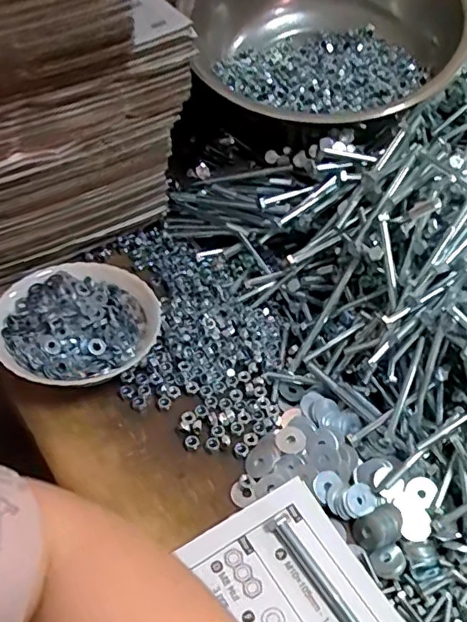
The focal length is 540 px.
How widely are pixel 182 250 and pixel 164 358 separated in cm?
16.4

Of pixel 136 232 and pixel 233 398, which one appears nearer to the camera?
pixel 233 398

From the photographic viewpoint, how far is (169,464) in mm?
467

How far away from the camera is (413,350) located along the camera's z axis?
472 millimetres

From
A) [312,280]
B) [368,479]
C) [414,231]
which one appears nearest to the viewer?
[368,479]

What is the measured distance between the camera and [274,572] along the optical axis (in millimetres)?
387

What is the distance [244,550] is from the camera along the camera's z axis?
0.397 meters

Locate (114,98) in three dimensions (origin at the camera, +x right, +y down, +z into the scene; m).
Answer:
(-0.110, -0.197, 0.559)

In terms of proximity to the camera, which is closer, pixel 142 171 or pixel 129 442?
pixel 129 442

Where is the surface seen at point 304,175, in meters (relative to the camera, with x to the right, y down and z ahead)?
(0.084, -0.154, 0.658)

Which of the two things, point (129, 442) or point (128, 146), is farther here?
point (128, 146)

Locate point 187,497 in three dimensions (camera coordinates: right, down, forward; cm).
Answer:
(-3.9, 15.8, 44.6)

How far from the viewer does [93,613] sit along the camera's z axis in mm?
227

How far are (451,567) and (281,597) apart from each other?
0.137 metres

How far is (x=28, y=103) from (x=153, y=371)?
254 mm

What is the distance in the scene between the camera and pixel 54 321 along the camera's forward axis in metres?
0.516

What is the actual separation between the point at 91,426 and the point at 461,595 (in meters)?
0.336

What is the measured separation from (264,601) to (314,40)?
0.756 metres

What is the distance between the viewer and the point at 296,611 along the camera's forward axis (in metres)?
0.369

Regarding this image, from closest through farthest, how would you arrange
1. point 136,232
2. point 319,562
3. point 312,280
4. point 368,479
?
point 319,562
point 368,479
point 312,280
point 136,232

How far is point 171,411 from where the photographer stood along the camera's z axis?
0.507 meters

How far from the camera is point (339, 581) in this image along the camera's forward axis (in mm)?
384

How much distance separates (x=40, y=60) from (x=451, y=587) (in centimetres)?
53.5
